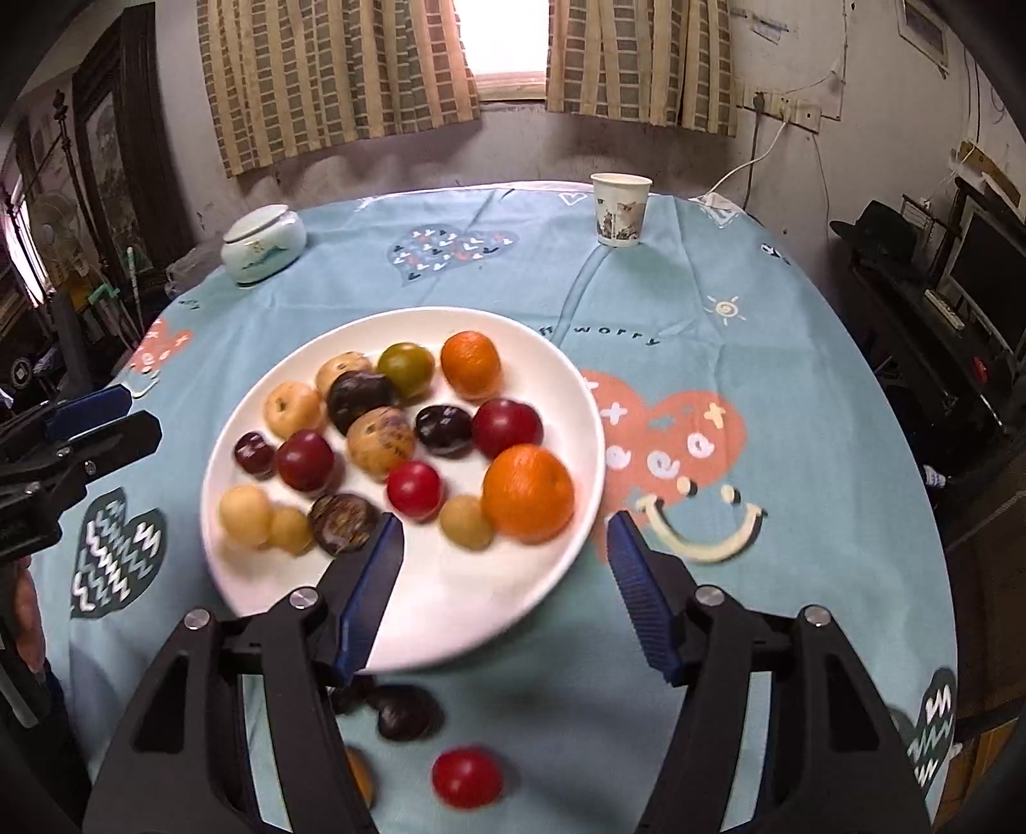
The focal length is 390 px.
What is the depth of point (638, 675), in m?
0.151
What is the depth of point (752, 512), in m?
0.196
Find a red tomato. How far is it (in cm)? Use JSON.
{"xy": [415, 491], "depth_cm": 19.7}
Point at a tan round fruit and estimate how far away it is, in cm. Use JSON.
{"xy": [243, 508], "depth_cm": 18.3}
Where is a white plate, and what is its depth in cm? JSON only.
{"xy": [454, 598], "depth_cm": 18.0}
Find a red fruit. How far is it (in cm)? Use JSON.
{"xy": [504, 424], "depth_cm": 20.8}
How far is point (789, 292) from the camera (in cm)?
32.0
